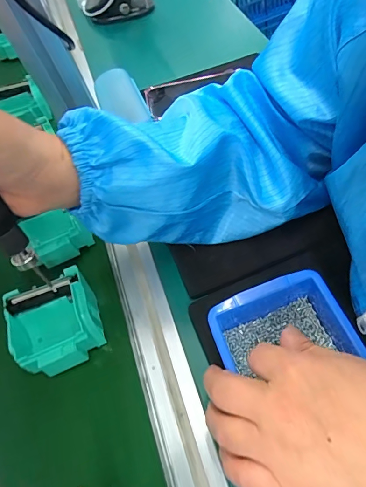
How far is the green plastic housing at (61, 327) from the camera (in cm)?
33.8
